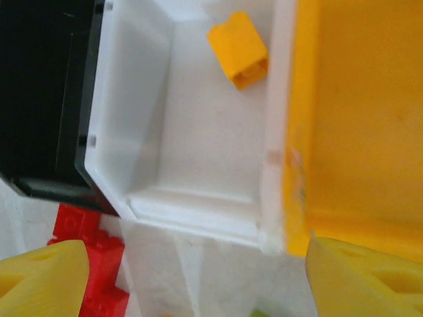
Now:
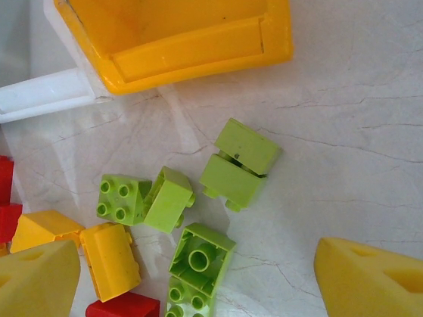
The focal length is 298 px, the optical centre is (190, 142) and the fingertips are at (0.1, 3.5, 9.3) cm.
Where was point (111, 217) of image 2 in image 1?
out of view
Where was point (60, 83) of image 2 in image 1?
[226, 223]
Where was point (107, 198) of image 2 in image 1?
out of view
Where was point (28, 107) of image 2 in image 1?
[172, 223]
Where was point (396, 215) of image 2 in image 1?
out of view
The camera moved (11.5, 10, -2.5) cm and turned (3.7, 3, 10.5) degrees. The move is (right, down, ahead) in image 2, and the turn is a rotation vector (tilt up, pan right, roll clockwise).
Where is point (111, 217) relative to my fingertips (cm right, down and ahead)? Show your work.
Match in image 1: out of view, so can't triangulate
Estimated depth ≈ 21.0 cm
Right of the camera = (x - centre x) * depth / focal length = (111 - 190) * 21.0 / 298 = -5.6 cm
Down from the camera = (y - centre y) * depth / focal length = (217 - 142) * 21.0 / 298 = 5.3 cm
From the fingertips = (right, down, depth) - fingertips = (-5.6, 5.3, 21.0) - (0.1, 3.5, 9.3) = (-5.7, 1.8, 11.7) cm
If I closed now, would that point be between the fingertips? no
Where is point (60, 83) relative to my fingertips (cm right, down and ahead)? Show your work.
Match in image 1: (226, 223)
Lens distortion: small
With the camera's turn undone = (226, 223) rotated by (-3.7, -3, -10.5) degrees = (227, 237)
Disparity in x = 227 - 60 = 167 px
Pixels from centre = 227 - 190 = 37 px
Depth = (focal length * move right - pixels from centre * move ahead) / disparity = (298 * 11.5 - 37 * (-2.5)) / 167 = (3427 - (-92.5)) / 167 = 3519.5 / 167 = 21.1 cm
Right of the camera = (x - centre x) * depth / focal length = (60 - 190) * 21.1 / 298 = -9.2 cm
Down from the camera = (y - centre y) * depth / focal length = (83 - 142) * 21.1 / 298 = -4.2 cm
From the fingertips = (right, down, depth) - fingertips = (-9.2, -4.2, 21.1) - (0.1, 3.5, 9.3) = (-9.3, -7.7, 11.8) cm
If I closed now, would that point be between the fingertips? no
